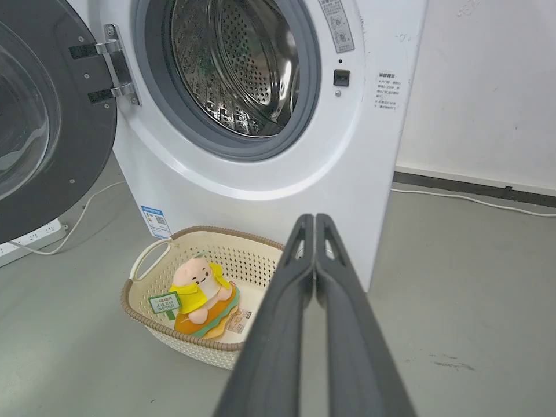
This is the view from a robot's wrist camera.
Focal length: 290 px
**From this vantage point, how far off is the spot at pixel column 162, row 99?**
about 550 mm

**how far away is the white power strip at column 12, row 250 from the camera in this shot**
about 848 mm

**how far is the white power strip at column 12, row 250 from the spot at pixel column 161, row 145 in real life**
about 608 mm

